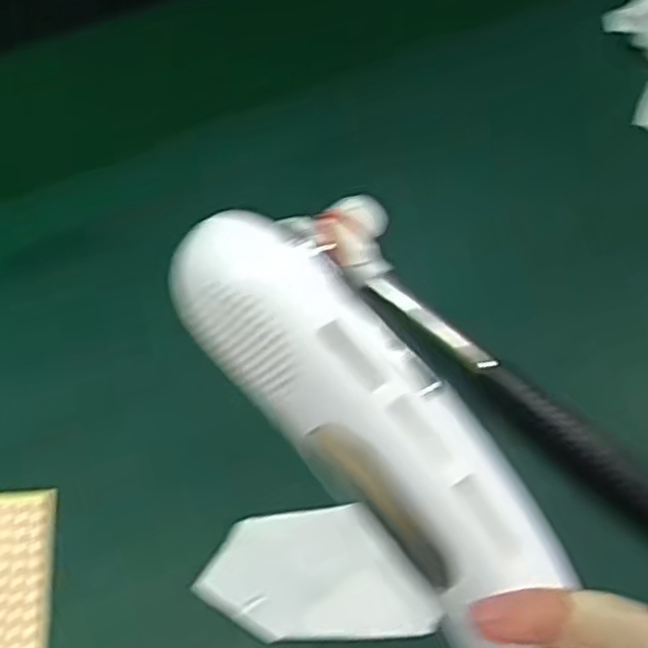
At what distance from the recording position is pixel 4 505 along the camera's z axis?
356mm

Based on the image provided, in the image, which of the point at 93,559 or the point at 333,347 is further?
the point at 93,559

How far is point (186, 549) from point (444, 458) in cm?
26.0

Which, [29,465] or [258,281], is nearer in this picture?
[258,281]

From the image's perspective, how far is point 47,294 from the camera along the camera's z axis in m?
0.435

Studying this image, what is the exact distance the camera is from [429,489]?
0.221 metres

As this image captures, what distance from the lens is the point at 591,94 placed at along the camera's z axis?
53.7 cm

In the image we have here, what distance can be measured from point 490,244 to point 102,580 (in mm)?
317

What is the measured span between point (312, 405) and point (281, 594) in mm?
151

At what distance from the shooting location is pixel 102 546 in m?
0.432

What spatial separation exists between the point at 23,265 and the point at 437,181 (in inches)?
11.49

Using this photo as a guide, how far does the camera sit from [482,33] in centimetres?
54.9

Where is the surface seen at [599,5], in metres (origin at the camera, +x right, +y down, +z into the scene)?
(0.202, -0.234, 0.564)

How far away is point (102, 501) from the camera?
0.435 meters

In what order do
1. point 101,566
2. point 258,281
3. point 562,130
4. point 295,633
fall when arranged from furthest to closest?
point 562,130 > point 101,566 > point 295,633 > point 258,281

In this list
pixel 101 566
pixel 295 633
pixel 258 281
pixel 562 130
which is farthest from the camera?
pixel 562 130

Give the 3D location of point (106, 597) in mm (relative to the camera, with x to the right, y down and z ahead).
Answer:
(-120, 150, 426)

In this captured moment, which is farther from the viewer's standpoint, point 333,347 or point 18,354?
point 18,354

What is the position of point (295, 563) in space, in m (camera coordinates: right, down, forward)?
(-0.013, 0.105, 0.344)

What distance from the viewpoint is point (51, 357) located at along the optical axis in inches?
17.21

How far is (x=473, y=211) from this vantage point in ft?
1.724

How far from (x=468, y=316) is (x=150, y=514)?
25.5 centimetres

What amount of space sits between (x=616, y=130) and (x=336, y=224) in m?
0.218
